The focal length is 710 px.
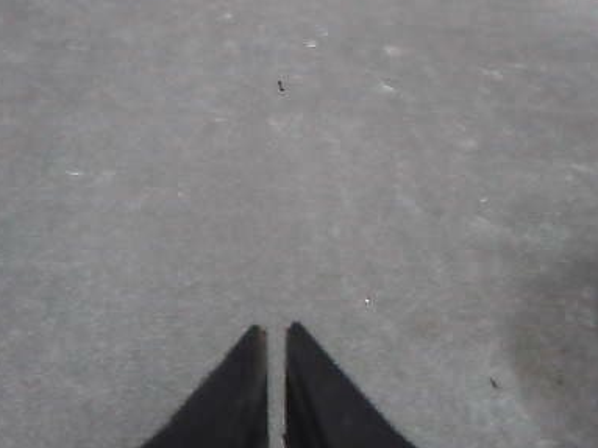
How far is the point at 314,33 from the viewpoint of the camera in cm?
55.9

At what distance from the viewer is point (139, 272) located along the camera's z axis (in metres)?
0.306

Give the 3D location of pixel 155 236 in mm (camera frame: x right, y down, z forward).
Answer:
(-67, 6, 327)

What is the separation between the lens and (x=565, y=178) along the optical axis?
1.397ft

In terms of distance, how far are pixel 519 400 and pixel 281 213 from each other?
140 mm

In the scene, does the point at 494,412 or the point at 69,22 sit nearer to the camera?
the point at 494,412

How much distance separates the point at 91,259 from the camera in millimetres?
308

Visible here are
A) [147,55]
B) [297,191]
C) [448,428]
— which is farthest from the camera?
[147,55]

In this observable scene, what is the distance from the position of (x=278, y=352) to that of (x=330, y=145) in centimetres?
16.9

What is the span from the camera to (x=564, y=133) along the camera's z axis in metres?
0.475

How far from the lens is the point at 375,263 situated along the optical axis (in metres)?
0.335

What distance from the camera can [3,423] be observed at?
0.781 ft

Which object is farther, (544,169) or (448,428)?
(544,169)

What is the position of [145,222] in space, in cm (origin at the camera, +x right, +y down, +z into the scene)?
(-7.3, -0.1, 33.5)

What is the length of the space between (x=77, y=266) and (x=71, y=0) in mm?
322

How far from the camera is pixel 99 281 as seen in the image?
29.8 centimetres

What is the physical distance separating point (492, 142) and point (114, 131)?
233mm

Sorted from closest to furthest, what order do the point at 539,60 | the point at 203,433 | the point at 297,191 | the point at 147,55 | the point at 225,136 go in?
the point at 203,433 → the point at 297,191 → the point at 225,136 → the point at 147,55 → the point at 539,60

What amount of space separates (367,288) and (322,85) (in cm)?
20.8

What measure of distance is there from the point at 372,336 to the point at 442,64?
12.21 inches

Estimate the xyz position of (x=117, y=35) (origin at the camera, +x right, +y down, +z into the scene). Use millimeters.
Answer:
(-132, -138, 505)

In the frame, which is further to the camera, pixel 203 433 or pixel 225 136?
pixel 225 136

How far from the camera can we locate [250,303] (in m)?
0.301
